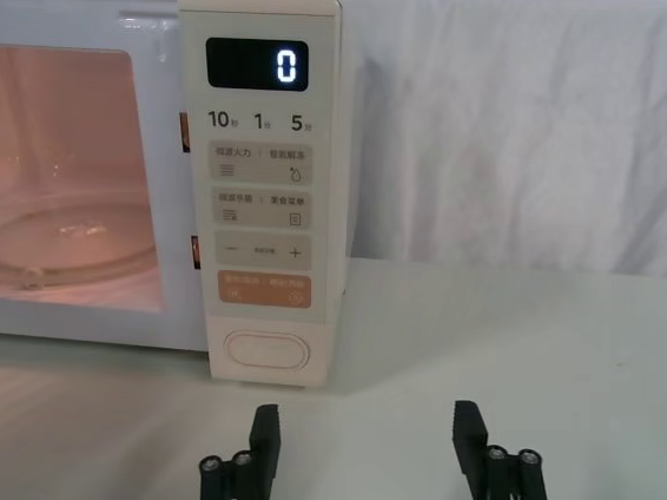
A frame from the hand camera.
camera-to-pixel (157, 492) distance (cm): 25
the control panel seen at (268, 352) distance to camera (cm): 31
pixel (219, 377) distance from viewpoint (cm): 32
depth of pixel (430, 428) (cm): 30
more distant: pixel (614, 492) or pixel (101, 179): pixel (101, 179)
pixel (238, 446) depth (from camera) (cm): 28
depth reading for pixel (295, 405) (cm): 32
